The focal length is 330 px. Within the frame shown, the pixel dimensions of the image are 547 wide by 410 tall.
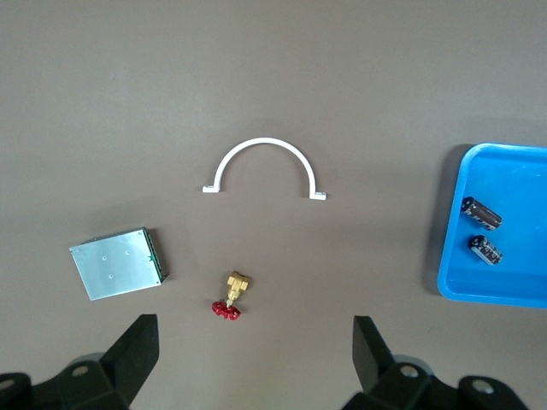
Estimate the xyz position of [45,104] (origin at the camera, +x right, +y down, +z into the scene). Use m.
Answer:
(-0.373, -0.168, 0.531)

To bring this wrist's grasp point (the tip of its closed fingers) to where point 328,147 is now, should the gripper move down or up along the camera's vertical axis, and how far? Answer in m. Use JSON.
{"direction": "up", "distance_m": 0.162}

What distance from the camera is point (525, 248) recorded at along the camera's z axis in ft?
1.853

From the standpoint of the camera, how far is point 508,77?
51.1 cm

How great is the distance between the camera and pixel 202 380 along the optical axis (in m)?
0.631

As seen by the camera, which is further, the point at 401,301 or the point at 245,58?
the point at 401,301

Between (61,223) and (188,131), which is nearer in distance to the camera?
(188,131)

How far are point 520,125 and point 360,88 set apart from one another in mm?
266

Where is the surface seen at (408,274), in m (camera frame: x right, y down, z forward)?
(0.231, 0.116, 0.579)

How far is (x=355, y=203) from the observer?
55.5cm

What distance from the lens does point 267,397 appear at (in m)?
0.636

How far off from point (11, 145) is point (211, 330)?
46.4cm

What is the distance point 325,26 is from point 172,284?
497 mm

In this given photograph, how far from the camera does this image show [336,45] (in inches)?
19.92

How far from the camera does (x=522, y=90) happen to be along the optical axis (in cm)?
51.5

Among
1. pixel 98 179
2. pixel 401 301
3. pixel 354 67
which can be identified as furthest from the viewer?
pixel 401 301

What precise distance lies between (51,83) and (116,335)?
0.450 m

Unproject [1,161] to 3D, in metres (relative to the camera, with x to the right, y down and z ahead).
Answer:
(-0.460, -0.080, 0.550)

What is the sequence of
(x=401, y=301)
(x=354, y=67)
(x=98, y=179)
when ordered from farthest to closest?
(x=401, y=301)
(x=98, y=179)
(x=354, y=67)

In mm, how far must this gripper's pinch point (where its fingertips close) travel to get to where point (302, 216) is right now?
404

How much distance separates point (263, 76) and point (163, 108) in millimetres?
168

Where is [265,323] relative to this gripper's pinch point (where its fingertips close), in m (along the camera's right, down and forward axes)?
(-0.010, 0.147, 0.439)

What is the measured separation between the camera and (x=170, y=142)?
54.0 centimetres

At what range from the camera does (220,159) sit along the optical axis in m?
0.544

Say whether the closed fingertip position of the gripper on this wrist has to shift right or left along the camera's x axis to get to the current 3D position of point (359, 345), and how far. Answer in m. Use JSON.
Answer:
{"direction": "right", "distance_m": 0.045}

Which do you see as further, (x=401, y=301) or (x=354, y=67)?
(x=401, y=301)

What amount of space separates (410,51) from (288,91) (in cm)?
19.7
